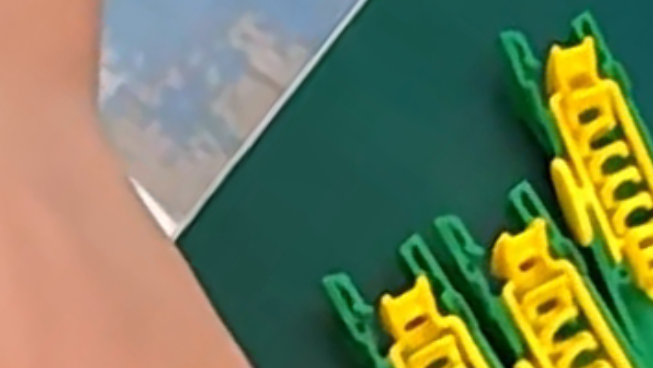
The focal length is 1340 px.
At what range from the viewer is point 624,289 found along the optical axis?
0.223 meters

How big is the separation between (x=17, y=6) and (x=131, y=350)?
0.180 feet

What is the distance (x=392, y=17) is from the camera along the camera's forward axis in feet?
0.882

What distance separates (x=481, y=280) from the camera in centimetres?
22.1

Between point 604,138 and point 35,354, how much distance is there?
0.393 ft

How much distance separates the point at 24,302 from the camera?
155 mm

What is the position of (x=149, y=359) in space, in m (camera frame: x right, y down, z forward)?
(-0.021, 0.021, 0.159)

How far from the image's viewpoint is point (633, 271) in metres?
0.223

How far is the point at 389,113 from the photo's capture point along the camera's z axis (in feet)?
0.836

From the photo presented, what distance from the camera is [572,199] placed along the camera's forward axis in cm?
23.1

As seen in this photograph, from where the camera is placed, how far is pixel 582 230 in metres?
0.228

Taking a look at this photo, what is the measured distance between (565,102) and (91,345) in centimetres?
11.3

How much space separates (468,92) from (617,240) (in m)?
0.050

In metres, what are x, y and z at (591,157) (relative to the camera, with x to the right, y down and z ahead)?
(0.047, -0.005, 0.233)

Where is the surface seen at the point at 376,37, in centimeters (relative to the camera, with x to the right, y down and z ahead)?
(1.0, -2.9, 26.7)

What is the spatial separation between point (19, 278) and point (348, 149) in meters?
0.099

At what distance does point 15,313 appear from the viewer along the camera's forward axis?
15.3 cm
